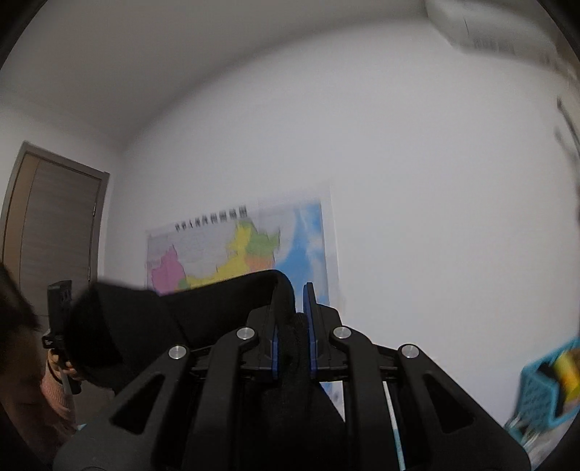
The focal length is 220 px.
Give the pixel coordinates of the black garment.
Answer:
(163, 326)

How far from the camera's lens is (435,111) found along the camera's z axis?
50.9 centimetres

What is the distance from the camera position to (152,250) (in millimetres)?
938

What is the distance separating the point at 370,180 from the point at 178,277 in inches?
31.33

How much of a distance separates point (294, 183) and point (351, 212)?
19.7 centimetres

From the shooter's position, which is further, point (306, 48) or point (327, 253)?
point (306, 48)

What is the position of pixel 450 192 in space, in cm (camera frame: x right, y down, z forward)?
(41.7, -11.5, 47.7)

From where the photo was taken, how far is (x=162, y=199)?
961mm

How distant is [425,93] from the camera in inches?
20.73

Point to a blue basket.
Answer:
(547, 388)

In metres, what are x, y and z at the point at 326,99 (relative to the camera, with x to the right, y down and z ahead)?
(0.120, -0.479, 0.676)

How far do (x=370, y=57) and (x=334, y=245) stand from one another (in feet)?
2.432

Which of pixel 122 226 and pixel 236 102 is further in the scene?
pixel 122 226

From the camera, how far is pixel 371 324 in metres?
0.523

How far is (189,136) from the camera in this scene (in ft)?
3.149

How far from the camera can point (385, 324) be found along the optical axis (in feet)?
1.665

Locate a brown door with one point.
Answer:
(54, 225)

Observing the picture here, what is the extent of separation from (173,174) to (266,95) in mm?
569

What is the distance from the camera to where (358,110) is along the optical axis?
0.620 meters

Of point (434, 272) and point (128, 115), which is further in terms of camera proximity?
point (128, 115)
